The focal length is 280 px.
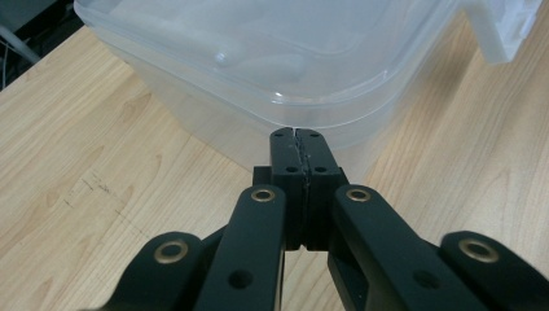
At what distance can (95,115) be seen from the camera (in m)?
0.273

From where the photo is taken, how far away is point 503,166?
18.3 centimetres

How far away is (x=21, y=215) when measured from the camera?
23.0 centimetres

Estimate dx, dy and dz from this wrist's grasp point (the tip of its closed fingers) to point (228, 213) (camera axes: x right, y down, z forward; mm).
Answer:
(-43, 35, 89)

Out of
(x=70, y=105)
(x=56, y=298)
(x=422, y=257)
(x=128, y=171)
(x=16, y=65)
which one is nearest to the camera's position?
(x=422, y=257)

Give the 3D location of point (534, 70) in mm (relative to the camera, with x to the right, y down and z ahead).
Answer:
(200, -65, 214)

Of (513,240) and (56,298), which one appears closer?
(513,240)

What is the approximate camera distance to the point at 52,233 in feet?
0.713

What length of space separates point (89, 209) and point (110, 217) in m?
0.022

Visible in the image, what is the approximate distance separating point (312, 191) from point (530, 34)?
0.272m

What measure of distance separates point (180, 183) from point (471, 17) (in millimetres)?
216

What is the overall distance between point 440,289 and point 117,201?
23.2 centimetres

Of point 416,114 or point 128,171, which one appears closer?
point 416,114

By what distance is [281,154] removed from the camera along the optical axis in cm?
9.8

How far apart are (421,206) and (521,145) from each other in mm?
82

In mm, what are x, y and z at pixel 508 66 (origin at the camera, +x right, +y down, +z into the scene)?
(186, -70, 219)

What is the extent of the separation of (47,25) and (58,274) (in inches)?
77.72

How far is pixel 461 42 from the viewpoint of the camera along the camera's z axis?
0.787ft

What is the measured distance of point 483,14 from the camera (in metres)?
0.148

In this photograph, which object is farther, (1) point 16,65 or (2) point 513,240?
(1) point 16,65

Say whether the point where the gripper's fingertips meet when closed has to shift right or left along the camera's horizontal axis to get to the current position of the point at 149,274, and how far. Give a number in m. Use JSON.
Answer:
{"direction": "left", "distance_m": 0.035}

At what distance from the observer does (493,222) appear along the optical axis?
169 mm

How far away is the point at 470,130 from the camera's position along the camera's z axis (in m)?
0.199

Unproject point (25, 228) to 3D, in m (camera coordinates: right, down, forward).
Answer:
(-0.199, 0.059, 0.224)

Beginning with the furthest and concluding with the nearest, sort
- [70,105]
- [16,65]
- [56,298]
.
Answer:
[16,65]
[70,105]
[56,298]

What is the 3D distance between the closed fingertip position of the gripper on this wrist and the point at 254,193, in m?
0.037

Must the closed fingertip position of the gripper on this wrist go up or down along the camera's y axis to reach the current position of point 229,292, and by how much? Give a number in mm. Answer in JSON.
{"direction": "down", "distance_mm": 17}
